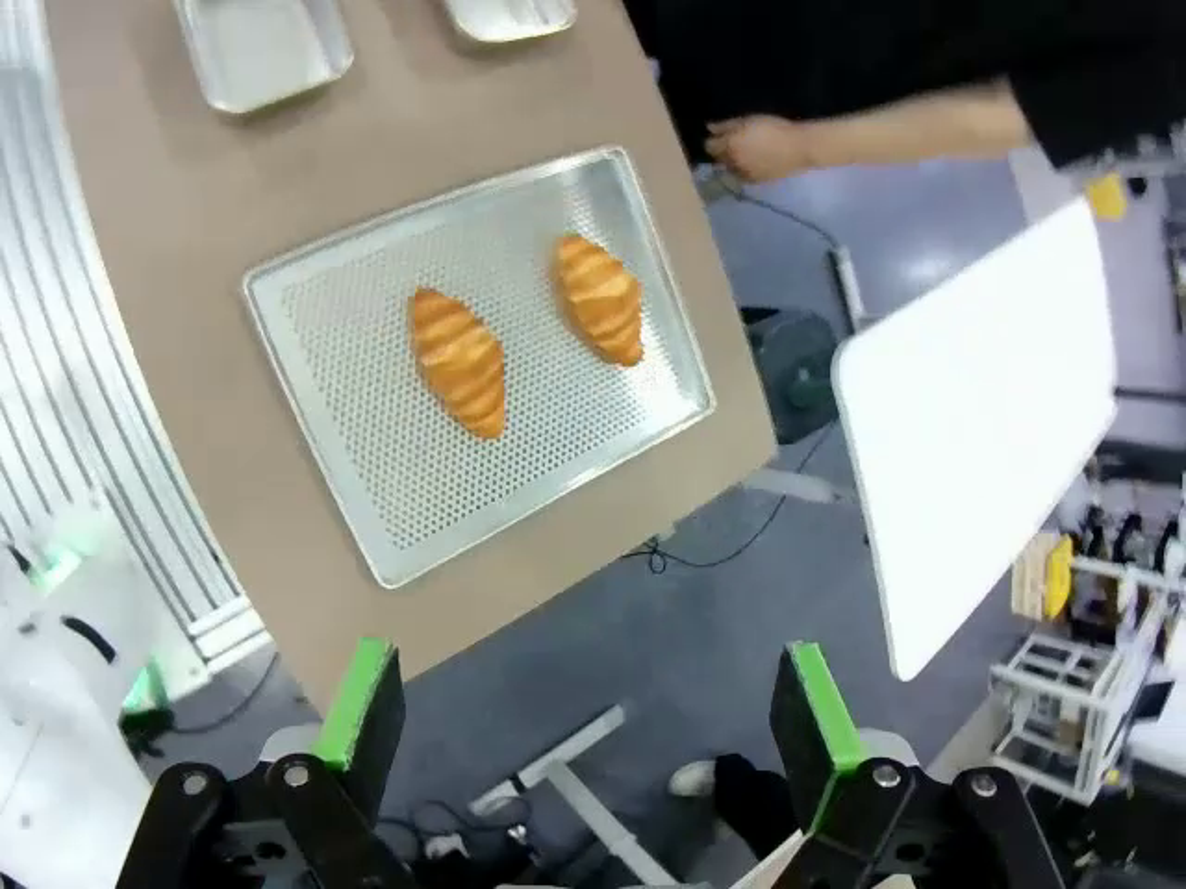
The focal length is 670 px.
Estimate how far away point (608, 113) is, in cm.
65.3
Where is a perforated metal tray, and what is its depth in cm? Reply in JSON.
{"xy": [421, 489], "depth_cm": 59.8}
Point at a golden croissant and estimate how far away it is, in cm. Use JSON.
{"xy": [458, 352], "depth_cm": 55.6}
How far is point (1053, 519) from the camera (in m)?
3.192
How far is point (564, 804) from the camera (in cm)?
177.1
